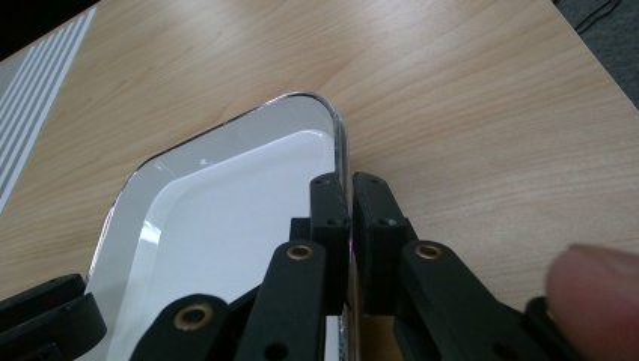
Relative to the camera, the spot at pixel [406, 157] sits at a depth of 16.0 centimeters.
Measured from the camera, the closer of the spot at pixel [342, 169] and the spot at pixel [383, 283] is the spot at pixel [383, 283].
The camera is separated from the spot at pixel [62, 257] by 23.8 centimeters.
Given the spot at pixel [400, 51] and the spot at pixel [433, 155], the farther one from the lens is the spot at pixel [400, 51].
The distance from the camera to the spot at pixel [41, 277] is 23.8 centimeters.
